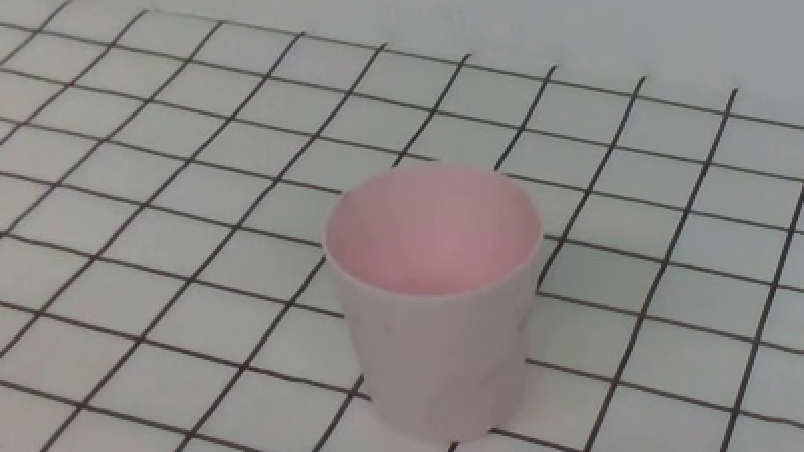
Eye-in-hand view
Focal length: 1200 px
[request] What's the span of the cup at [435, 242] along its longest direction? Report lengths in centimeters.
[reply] 10.2 cm
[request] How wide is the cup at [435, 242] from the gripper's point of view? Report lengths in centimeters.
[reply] 6.6 cm
